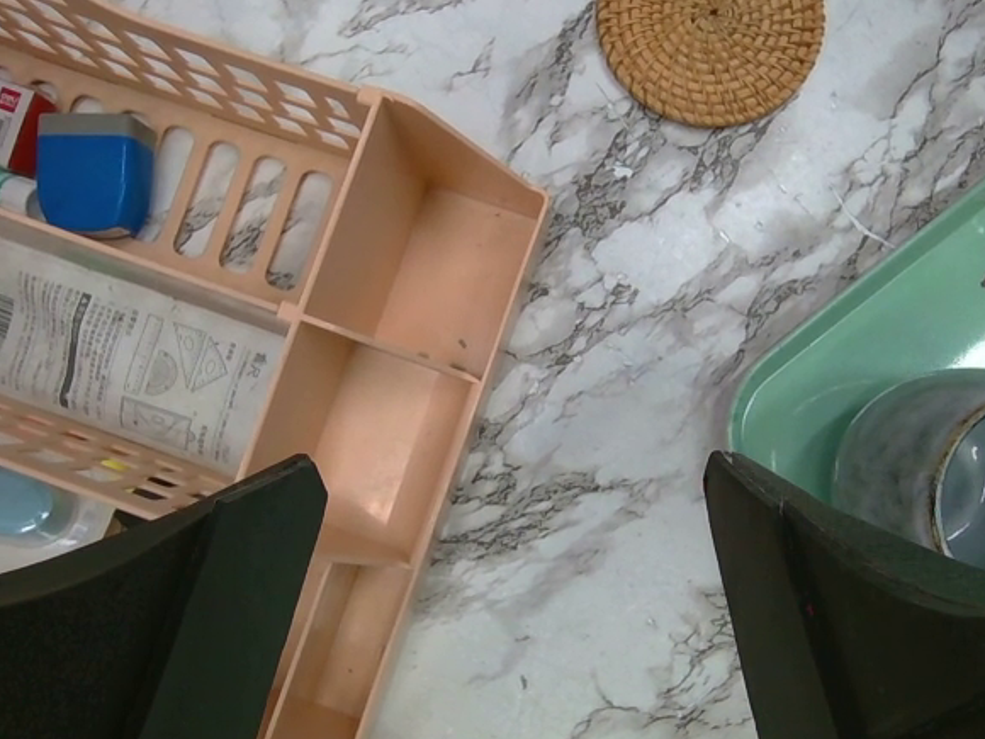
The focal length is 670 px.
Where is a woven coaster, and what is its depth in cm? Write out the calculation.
Position in the image: (714, 46)
Opposite edges: (603, 48), (819, 48)
Size in pixels = 819 - 603 = 216 px
Actual size ≈ 10.2 cm
Distance from the camera = focal length × actual size / size in pixels = 670 × 10.2 / 216 = 31.6 cm
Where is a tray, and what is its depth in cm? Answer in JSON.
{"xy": [973, 296], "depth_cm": 30.5}
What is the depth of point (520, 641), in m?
0.305
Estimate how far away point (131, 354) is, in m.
0.297
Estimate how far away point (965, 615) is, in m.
0.061
